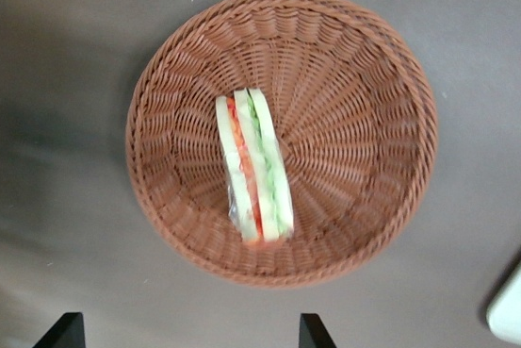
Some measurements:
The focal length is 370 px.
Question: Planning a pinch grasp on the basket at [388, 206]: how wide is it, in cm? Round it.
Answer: 29 cm

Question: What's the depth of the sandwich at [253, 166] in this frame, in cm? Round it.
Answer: 32 cm

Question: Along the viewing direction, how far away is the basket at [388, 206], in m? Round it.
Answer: 0.37 m

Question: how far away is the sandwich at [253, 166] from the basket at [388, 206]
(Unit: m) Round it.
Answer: 0.15 m

